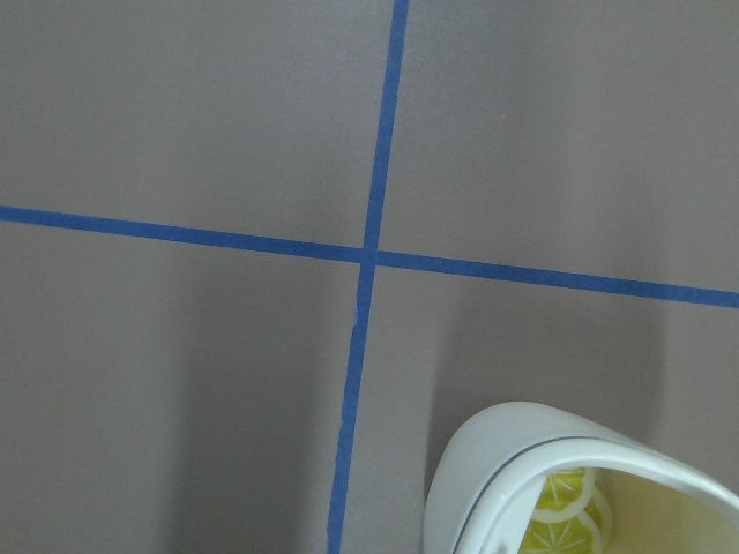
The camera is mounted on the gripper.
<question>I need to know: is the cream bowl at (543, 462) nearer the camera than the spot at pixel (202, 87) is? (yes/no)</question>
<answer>Yes</answer>
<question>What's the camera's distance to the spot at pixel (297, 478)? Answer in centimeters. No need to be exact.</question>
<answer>35 centimeters</answer>
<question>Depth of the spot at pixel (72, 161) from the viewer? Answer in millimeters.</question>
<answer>364 millimeters</answer>
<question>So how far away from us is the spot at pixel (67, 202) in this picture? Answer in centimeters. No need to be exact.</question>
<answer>36 centimeters</answer>
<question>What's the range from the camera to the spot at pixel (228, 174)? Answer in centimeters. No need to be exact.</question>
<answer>36 centimeters</answer>
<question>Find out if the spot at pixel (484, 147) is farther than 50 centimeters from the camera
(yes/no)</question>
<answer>No</answer>
